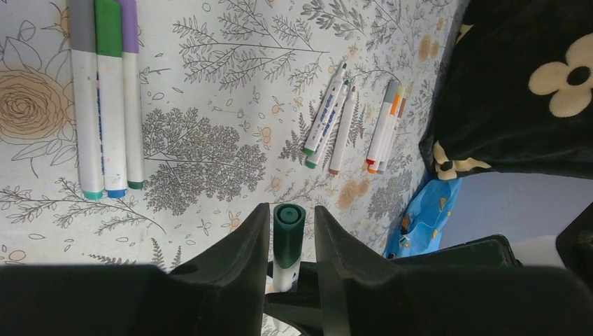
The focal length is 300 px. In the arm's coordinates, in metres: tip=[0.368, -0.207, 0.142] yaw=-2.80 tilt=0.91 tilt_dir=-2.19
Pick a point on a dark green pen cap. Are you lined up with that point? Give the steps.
Dark green pen cap: pixel (289, 213)
Spot straight below the gripper: (171, 148)
Offset right in the picture: about -0.018 m, after correcting for the viewing angle (in raw pixels, the point is right of the landing spot)
Offset up in the picture: about 0.012 m, after correcting for the viewing angle (in raw pixels, the point is below the landing spot)
Picture right, in the arm's axes = (cos(yaw), sin(yaw)) = (cos(-2.80), sin(-2.80)) = (-0.942, -0.335)
Picture up, in the arm's axes = (-sin(yaw), cos(yaw)) = (0.335, -0.942)
Move = offset right * picture right + offset up * picture up = -0.018 * (-0.942, -0.335) + 0.012 * (0.335, -0.942) = (0.021, -0.005) m
New position = tip + move = (0.368, -0.207) + (0.021, -0.005) = (0.389, -0.212) m
Distance to move = sqrt(0.021^2 + (-0.005)^2) = 0.022 m
Lined up (within 0.02 m)? 0.022 >= 0.02, so no
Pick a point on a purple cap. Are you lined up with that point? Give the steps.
Purple cap: pixel (132, 20)
Spot straight below the gripper: (171, 148)
Offset right in the picture: about -0.015 m
Offset up in the picture: about 0.088 m
Picture right, in the arm's axes = (cos(yaw), sin(yaw)) = (cos(-2.80), sin(-2.80)) = (-0.942, -0.335)
Picture up, in the arm's axes = (-sin(yaw), cos(yaw)) = (0.335, -0.942)
Move = offset right * picture right + offset up * picture up = -0.015 * (-0.942, -0.335) + 0.088 * (0.335, -0.942) = (0.044, -0.078) m
New position = tip + move = (0.368, -0.207) + (0.044, -0.078) = (0.412, -0.285) m
Distance to move = sqrt(0.044^2 + (-0.078)^2) = 0.090 m
Lined up (within 0.02 m)? 0.090 >= 0.02, so no
